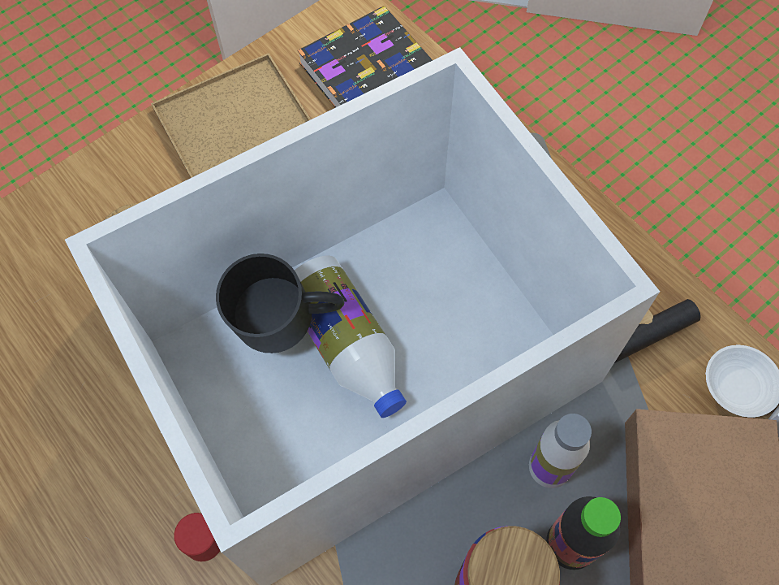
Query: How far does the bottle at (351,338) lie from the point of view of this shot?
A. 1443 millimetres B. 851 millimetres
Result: B
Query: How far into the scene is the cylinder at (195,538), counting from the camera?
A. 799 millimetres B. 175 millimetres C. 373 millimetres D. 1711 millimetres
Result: A
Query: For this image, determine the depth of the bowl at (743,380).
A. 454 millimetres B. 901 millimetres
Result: B
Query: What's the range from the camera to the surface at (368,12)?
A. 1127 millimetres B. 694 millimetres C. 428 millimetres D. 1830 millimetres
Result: A
